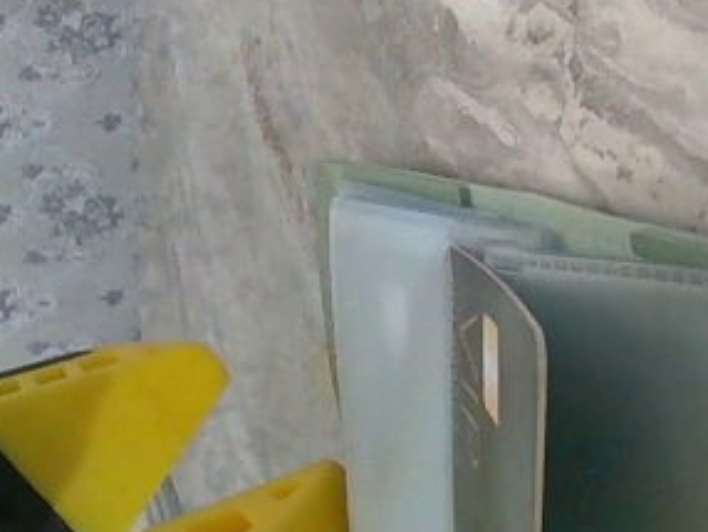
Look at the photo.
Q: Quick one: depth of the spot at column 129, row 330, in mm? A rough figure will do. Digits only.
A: 684
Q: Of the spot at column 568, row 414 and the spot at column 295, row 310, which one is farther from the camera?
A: spot at column 295, row 310
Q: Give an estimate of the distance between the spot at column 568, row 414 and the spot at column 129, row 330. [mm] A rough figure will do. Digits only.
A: 600
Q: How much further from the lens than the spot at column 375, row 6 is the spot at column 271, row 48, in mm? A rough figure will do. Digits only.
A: 85
